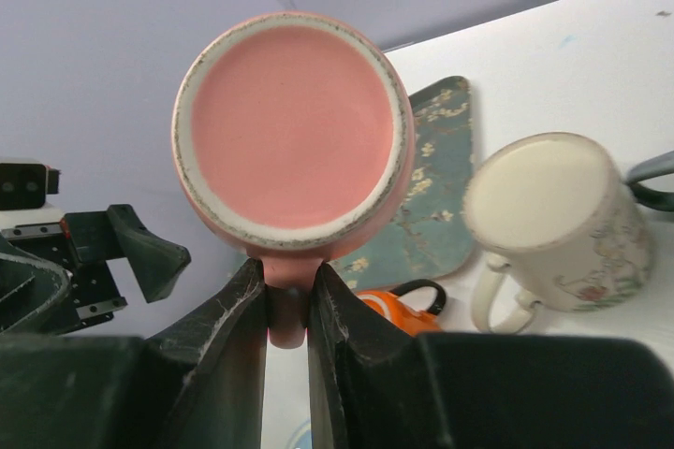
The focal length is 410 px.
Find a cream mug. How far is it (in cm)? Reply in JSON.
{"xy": [556, 222], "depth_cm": 26.0}
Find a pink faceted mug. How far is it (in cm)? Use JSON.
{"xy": [294, 126], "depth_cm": 9.4}
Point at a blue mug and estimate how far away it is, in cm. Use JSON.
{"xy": [671, 163], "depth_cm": 26.4}
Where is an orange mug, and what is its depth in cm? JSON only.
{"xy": [416, 322], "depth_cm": 36.4}
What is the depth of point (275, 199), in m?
0.093
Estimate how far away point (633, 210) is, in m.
0.267
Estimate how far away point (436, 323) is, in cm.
40.1
